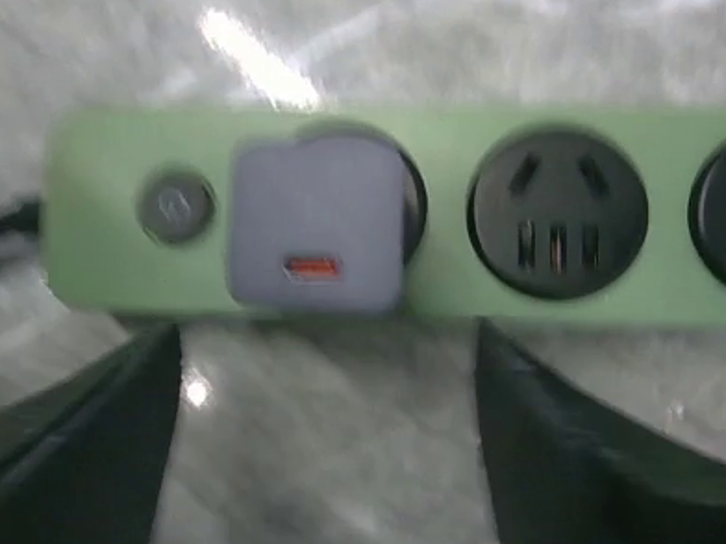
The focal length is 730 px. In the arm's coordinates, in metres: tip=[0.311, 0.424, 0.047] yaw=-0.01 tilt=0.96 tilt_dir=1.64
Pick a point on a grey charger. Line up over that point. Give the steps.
Grey charger: at (317, 219)
Going straight down, the gripper lands at: (344, 337)
Gap right in the picture ≈ 0.005 m, after correcting for the viewing angle (in raw pixels, the point is left of the landing spot)
Gap up in the picture ≈ 0.021 m
Picture right, in the arm's axes = (cos(yaw), sin(yaw)) = (cos(-0.01), sin(-0.01)) = (1.000, -0.010)
Picture up, in the arm's axes = (-sin(yaw), cos(yaw)) = (0.010, 1.000)
Move = gap right × picture right + gap up × picture up = 0.005 × (1.000, -0.010) + 0.021 × (0.010, 1.000) = (0.005, 0.021) m
New position = tip + move = (0.311, 0.424) + (0.005, 0.021) = (0.316, 0.445) m
Distance to move = √(0.005² + 0.021²) = 0.022 m
Lined up before the move (within 0.02 m)? 0.022 ≥ 0.02, so no
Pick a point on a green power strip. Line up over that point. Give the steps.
Green power strip: at (106, 265)
Going straight down, the gripper lands at: (344, 337)
Gap right in the picture ≈ -0.048 m
Gap up in the picture ≈ 0.017 m
Picture right, in the arm's axes = (cos(yaw), sin(yaw)) = (cos(-0.01), sin(-0.01)) = (1.000, -0.010)
Picture up, in the arm's axes = (-sin(yaw), cos(yaw)) = (0.010, 1.000)
Move = gap right × picture right + gap up × picture up = -0.048 × (1.000, -0.010) + 0.017 × (0.010, 1.000) = (-0.048, 0.017) m
New position = tip + move = (0.311, 0.424) + (-0.048, 0.017) = (0.263, 0.441) m
Distance to move = √((-0.048)² + 0.017²) = 0.051 m
Lined up before the move (within 0.02 m)? 0.051 ≥ 0.02, so no
